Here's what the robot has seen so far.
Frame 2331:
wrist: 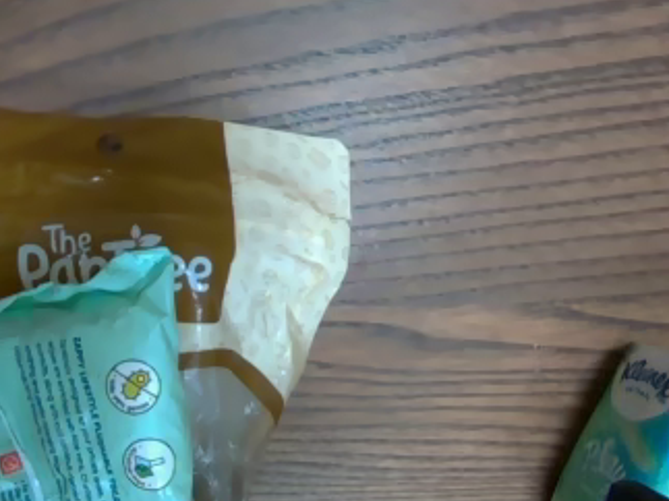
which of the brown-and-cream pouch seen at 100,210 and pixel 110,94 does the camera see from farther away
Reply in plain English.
Pixel 110,94 lies farther out.
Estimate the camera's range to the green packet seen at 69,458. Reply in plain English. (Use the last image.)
Maybe 15.3 cm.
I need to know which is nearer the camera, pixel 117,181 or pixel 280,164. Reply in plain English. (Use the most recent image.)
Pixel 117,181 is closer to the camera.
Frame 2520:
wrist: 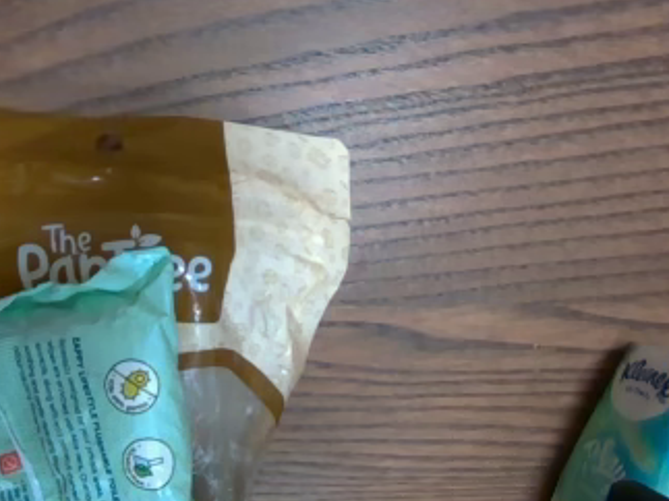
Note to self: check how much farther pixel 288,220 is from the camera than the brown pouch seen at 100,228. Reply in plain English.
2.8 cm, approximately.
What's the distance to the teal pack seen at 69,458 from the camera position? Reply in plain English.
Close to 15.3 cm.
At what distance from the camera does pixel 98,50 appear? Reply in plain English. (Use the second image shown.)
About 21.3 cm from the camera.
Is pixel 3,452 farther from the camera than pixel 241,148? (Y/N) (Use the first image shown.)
N.
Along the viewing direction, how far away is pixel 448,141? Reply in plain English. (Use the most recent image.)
The camera is 23.6 cm from pixel 448,141.
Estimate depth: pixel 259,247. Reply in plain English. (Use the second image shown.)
19.7 cm from the camera.
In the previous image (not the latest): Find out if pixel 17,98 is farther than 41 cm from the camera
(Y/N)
N.
